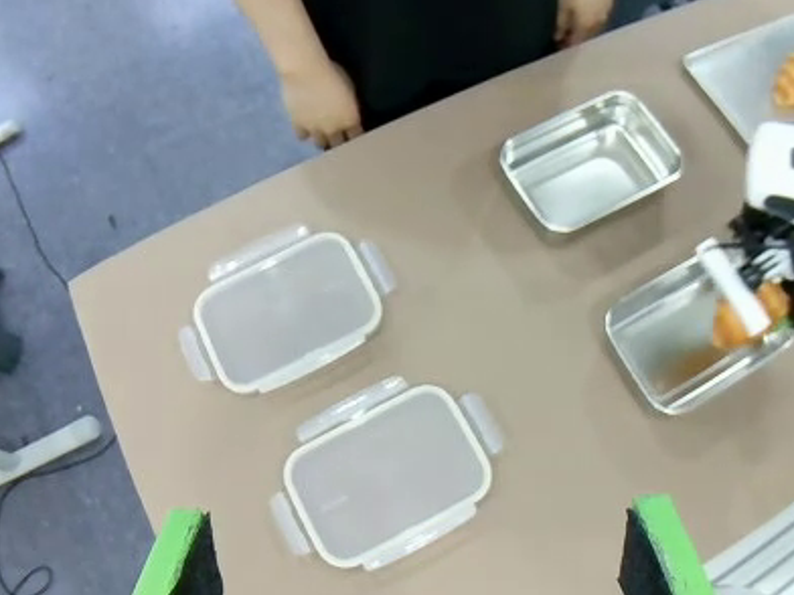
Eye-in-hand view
**If the camera pans steadily, which direction, left or right, keeps the tray at [598, 156] in view the longest?**
Right.

**Turning the camera which way, left or right, would fail to move the tray at [598, 156] toward the centre of the frame?**
Left.

